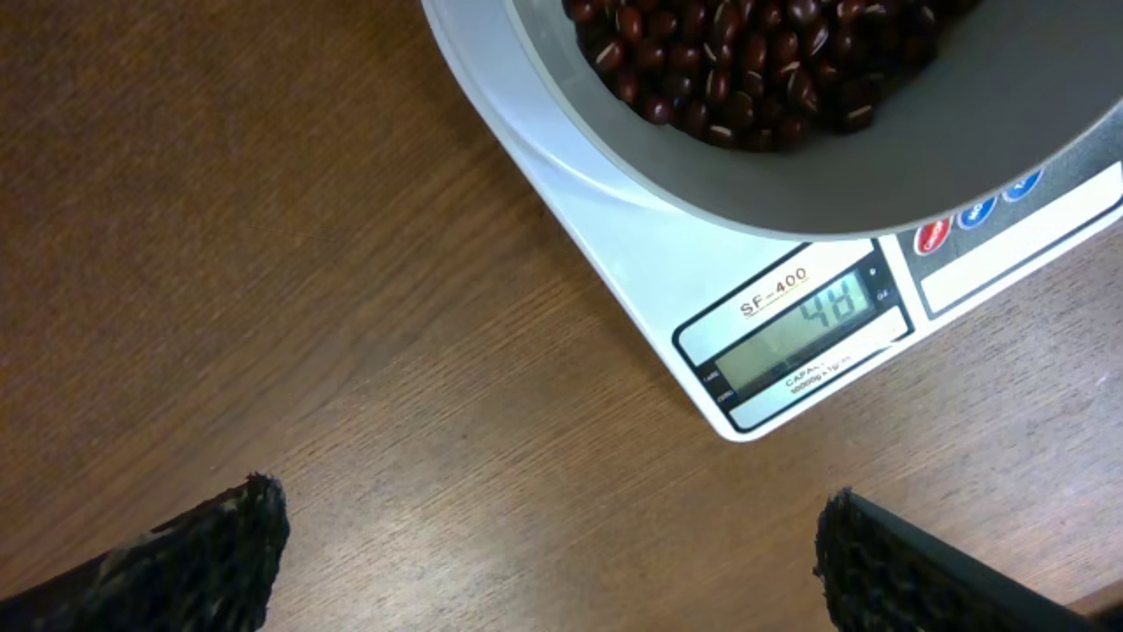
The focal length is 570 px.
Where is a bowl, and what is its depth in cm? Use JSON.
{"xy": [1020, 88], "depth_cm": 10.6}
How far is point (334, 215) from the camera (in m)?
0.178
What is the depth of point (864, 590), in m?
0.085
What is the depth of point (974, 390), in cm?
22.2
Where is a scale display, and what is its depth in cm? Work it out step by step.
Position in the image: (836, 306)
Opposite edges: (725, 376), (865, 288)
Apparent size = sqrt((865 - 725)^2 + (376 - 288)^2) = 165 px
Real size ≈ 5.2 cm
Depth = focal length * real size / apparent size = 570 * 5.2 / 165 = 18.0 cm
